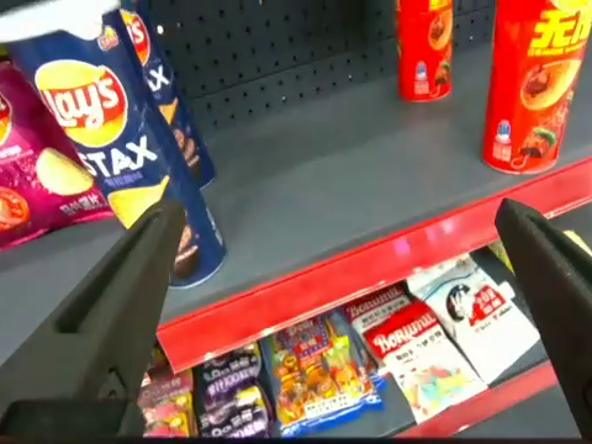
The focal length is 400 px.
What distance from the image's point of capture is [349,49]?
549mm

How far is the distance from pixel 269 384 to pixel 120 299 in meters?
0.636

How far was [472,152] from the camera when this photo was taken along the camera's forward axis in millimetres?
382

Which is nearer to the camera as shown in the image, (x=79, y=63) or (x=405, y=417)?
(x=79, y=63)

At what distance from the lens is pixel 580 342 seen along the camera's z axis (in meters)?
0.083

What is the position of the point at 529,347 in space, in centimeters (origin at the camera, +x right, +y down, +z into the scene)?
(38.8, 20.7, 63.2)

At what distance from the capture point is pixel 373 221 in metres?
0.335

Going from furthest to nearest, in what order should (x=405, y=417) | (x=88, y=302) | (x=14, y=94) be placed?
1. (x=405, y=417)
2. (x=14, y=94)
3. (x=88, y=302)

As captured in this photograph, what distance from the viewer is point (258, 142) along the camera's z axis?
19.74 inches

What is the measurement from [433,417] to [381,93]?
0.486m

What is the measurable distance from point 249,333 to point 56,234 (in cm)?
26.8

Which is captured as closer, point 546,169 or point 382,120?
point 546,169

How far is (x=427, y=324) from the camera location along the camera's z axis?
0.657m

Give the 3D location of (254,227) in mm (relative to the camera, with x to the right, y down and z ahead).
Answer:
(-35, 6, 365)

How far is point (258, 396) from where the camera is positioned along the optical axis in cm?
66.1

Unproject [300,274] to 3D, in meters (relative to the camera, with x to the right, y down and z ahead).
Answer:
(0.005, 0.042, 0.313)

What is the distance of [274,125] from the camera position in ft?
1.738

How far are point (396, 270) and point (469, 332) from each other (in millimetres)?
410

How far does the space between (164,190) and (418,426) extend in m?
0.536

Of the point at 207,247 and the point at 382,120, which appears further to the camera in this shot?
the point at 382,120

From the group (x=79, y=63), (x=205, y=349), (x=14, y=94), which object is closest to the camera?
(x=79, y=63)

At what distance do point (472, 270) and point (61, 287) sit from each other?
2.119ft

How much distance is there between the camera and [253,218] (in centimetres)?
37.6
